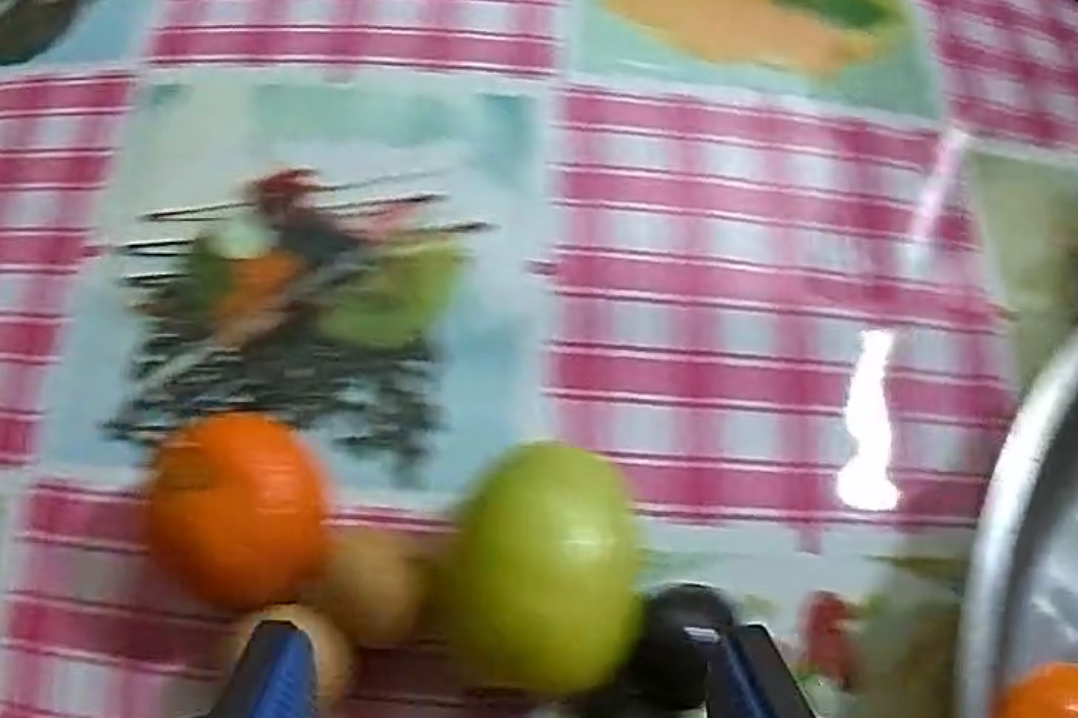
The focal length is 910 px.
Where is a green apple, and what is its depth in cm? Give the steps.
Position in the image: (540, 564)
Opposite edges: (520, 690), (563, 446)
Apparent span = sqrt((563 - 520)^2 + (690 - 446)^2) = 248 px
Physical span: about 4.6 cm
Depth = focal length * physical span / apparent span = 910 * 4.6 / 248 = 16.9 cm
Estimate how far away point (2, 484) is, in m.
0.197
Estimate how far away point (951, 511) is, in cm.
20.2
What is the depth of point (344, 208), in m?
0.227
